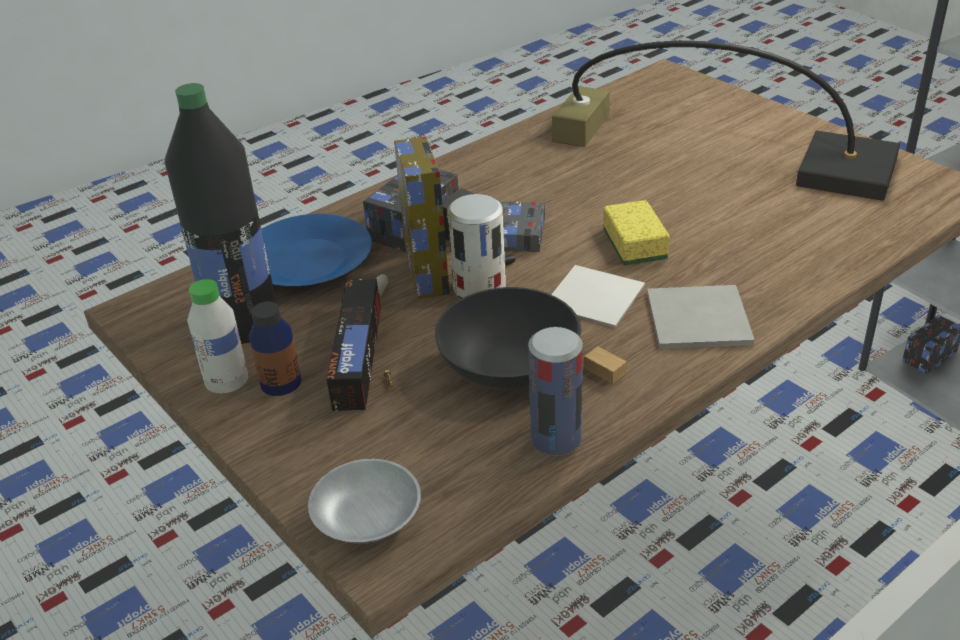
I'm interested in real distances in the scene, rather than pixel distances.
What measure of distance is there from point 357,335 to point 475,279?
0.175 m

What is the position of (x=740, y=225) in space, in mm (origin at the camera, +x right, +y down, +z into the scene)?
(351, -127, 1431)

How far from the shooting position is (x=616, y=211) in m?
1.406

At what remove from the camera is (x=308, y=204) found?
3.211 m

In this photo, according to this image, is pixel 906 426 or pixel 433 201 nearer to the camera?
pixel 433 201

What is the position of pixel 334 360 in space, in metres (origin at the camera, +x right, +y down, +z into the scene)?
(-0.160, 0.045, 1.169)

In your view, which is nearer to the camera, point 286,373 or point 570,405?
point 570,405

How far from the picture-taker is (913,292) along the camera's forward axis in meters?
2.272

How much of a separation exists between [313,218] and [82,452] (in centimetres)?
122.3

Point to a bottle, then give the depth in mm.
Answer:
(218, 207), 1164 mm

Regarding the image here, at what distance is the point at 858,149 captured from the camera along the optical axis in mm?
1526

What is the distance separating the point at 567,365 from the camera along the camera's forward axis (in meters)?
1.024

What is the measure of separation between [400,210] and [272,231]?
0.190 m

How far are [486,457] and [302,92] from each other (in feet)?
9.149

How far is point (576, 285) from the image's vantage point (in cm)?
133.2

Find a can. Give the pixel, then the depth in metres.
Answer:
[555,390], 1.041 metres

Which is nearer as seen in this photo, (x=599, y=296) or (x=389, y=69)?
(x=599, y=296)

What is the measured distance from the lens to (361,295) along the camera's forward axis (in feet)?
4.146

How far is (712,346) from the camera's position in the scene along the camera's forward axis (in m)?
1.229
